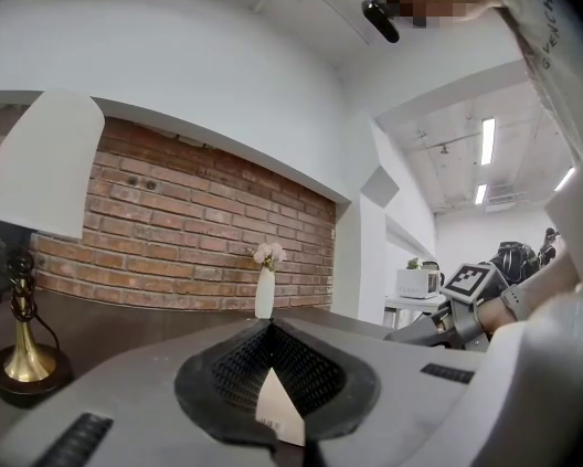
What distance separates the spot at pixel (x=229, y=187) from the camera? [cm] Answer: 70.2 cm
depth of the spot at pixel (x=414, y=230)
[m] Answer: 2.217 m
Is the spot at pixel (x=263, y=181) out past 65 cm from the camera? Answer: yes
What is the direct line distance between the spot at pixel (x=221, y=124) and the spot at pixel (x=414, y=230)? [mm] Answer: 2700 mm
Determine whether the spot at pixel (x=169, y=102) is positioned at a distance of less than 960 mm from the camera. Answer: yes
